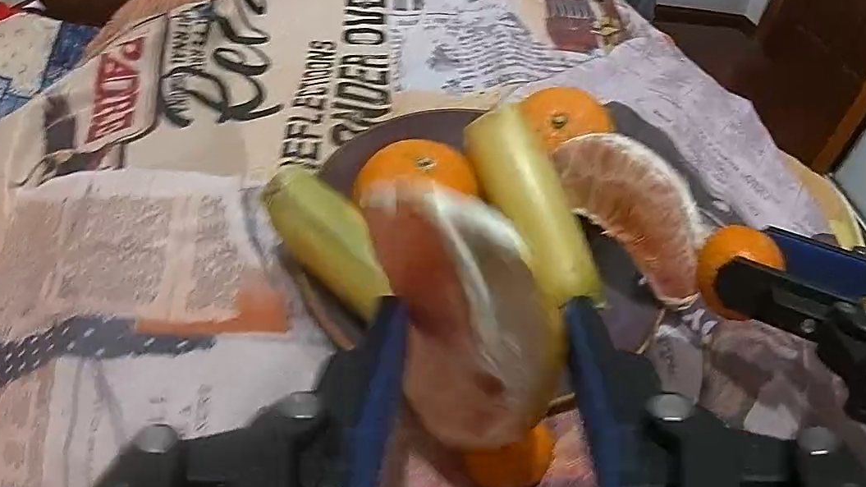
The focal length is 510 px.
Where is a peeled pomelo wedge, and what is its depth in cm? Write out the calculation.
Location: (617, 181)
Edges: (612, 237), (677, 173)
Size in pixels = sqrt((677 - 612)^2 + (237 - 173)^2) = 91 px
True size ≈ 4.5 cm
Depth = focal length * true size / size in pixels = 510 * 4.5 / 91 = 25.2 cm
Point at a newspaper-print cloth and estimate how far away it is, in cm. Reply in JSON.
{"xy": [102, 289], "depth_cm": 18.9}
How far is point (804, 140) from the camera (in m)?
1.71
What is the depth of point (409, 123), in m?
0.31
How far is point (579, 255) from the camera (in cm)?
22.4
